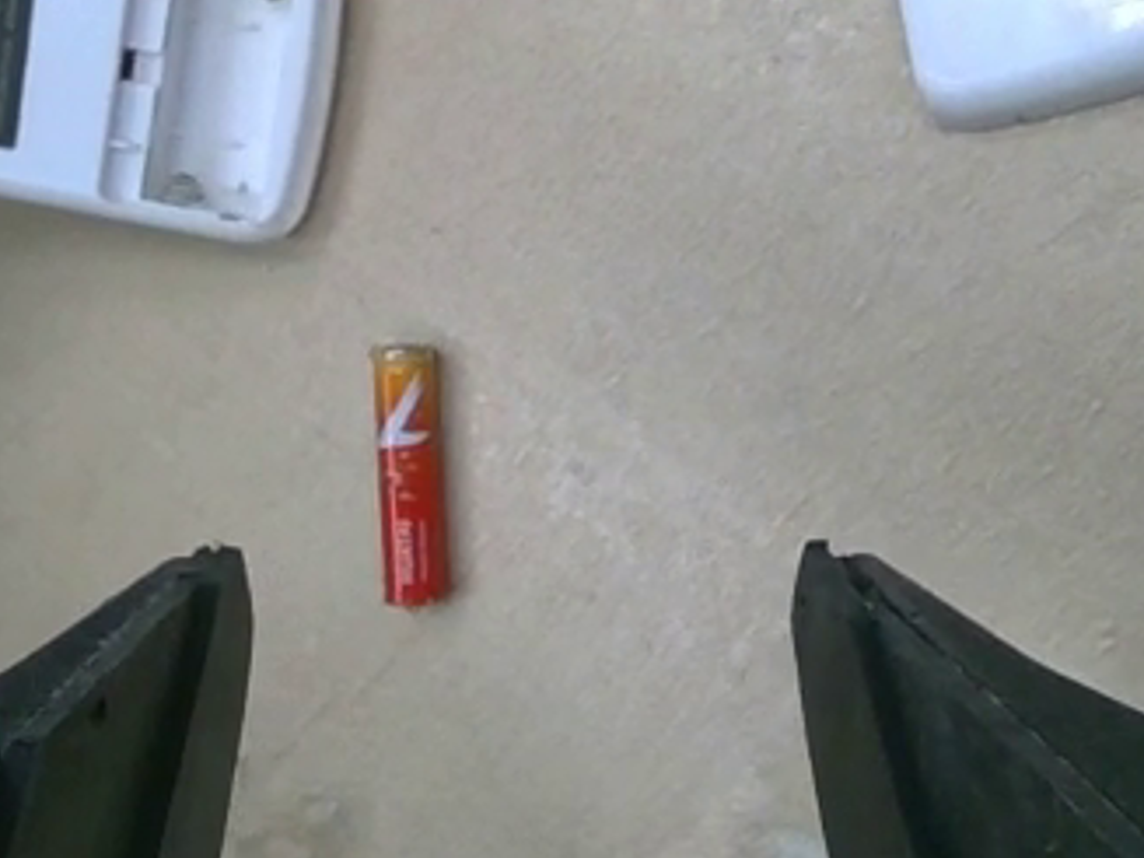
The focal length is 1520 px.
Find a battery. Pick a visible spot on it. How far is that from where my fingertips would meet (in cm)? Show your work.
Where the fingertips would meet: pixel (523, 546), depth ≈ 14.8 cm
Battery: pixel (414, 471), depth ≈ 25.0 cm
Ahead = object depth - fingertip depth = 25.0 - 14.8 = 10.2 cm
Right of the fingertips ≈ -1.9 cm
Down from the fingertips ≈ 0.6 cm
Total distance = sqrt(ahead^2 + right^2 + down^2) = sqrt(10.2^2 + (-1.9)^2 + 0.6^2) = 10.4 cm
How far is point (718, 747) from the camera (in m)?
0.229
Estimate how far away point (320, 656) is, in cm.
26.9
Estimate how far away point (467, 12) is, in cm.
25.7
